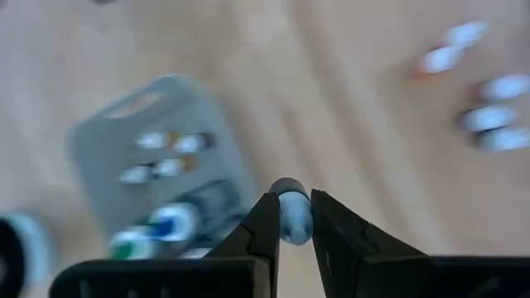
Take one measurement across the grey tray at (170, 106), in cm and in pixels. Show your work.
Real span ≈ 14.7 cm
Edges: (89, 197), (230, 131)
Span in the image = √((230 - 89)² + (197 - 131)²) = 156 px
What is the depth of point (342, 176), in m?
0.268
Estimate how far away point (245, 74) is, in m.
0.279
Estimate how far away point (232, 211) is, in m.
0.292
